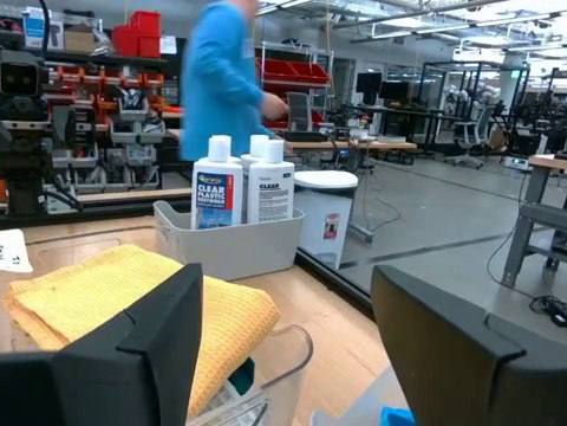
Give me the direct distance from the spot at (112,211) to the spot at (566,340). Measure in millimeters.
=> 2270 millimeters
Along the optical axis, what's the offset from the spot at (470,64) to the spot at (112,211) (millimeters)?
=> -4897 millimeters
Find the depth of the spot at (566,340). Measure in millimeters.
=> 2006 millimeters
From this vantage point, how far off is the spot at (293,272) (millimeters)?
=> 560 millimeters
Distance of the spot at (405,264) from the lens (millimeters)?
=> 2755 millimeters
